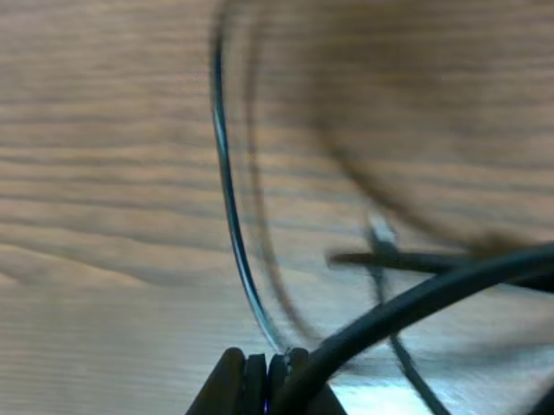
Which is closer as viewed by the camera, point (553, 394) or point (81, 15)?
point (553, 394)

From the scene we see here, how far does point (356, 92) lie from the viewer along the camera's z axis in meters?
0.201

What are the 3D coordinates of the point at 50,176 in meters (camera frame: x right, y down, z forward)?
(-0.117, -0.016, 0.229)

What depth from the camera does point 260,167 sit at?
20.9cm

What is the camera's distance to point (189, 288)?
21.7cm

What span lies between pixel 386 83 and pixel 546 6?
69 millimetres

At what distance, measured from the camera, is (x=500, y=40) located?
0.622 feet

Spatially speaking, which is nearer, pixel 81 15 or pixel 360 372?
pixel 360 372

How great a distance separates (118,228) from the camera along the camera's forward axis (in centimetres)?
22.3

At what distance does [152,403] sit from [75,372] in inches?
1.75

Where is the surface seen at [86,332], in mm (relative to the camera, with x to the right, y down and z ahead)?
(-98, 64, 228)

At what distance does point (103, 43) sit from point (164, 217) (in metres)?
0.091

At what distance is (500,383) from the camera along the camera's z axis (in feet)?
0.632

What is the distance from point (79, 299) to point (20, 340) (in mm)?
44

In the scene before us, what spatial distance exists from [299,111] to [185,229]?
7.7 cm

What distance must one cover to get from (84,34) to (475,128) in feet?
0.626

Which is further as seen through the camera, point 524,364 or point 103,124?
point 103,124

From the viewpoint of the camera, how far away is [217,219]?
214 mm

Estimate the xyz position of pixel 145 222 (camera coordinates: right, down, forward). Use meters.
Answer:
(-0.065, 0.008, 0.220)

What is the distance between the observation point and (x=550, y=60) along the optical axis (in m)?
0.187

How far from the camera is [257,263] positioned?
0.692ft
